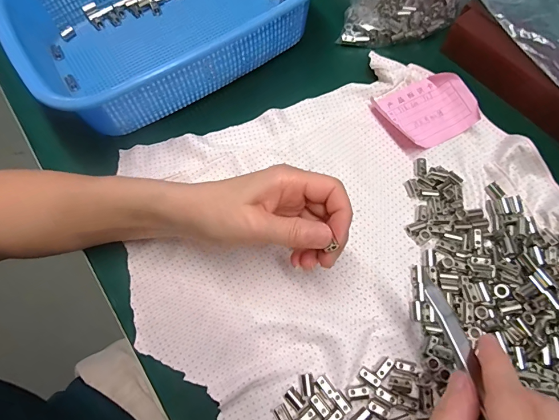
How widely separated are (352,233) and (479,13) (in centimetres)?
24.9

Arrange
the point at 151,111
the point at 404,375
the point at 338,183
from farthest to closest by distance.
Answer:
the point at 151,111, the point at 404,375, the point at 338,183

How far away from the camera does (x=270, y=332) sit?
0.879ft

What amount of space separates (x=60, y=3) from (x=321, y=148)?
0.318m

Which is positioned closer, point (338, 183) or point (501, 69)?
point (338, 183)

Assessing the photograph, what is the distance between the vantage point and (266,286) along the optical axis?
0.284m

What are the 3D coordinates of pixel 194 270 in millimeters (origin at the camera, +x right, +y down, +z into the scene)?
(-70, 50, 292)

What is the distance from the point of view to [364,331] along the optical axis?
0.868 feet

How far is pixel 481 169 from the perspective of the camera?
1.034 feet

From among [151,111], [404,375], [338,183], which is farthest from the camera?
[151,111]

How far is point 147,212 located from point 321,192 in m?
0.118

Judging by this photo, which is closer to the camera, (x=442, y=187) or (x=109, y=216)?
(x=109, y=216)

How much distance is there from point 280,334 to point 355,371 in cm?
6.0

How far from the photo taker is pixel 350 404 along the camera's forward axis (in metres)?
0.245

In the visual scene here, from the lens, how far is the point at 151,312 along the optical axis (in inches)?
10.99

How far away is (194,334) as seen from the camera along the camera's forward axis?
0.896ft

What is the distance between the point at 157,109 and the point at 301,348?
0.246 m

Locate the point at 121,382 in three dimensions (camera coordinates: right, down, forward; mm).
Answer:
(-189, 206, 423)

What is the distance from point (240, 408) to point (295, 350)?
55 millimetres

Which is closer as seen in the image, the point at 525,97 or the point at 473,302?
the point at 473,302

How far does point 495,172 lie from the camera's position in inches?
12.15

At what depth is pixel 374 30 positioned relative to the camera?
37.3cm

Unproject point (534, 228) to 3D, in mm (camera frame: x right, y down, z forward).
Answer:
(205, 15, 285)
